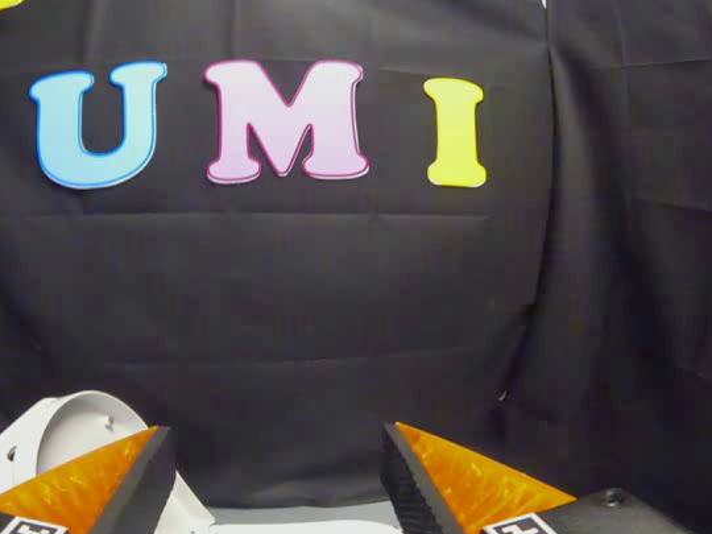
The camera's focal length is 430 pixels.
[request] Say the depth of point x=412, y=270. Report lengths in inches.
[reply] about 40.1 in
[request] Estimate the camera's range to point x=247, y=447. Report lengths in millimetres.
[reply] about 989 mm
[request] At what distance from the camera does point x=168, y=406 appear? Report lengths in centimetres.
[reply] about 90.7 cm
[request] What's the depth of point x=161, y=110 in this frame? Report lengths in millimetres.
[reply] about 800 mm
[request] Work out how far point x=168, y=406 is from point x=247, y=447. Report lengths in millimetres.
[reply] about 240 mm
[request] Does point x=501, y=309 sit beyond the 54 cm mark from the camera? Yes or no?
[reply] yes
